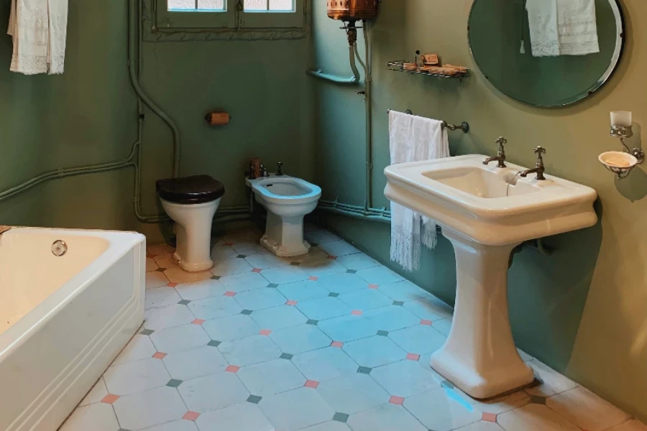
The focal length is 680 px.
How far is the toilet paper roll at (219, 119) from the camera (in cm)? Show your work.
Edge pixels: (204, 118), (230, 118)
True span ≈ 16.0 cm
Span in pixels = 230 − 204 = 26 px
Depth = focal length × true span ÷ span in pixels = 680 × 16.0 ÷ 26 = 418.5 cm
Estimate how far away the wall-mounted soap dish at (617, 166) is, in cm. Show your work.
Edge pixels: (600, 153), (626, 176)
True span ≈ 11.9 cm
Span in pixels = √((626 − 600)² + (176 − 153)²) = 35 px
Depth = focal length × true span ÷ span in pixels = 680 × 11.9 ÷ 35 = 231.2 cm
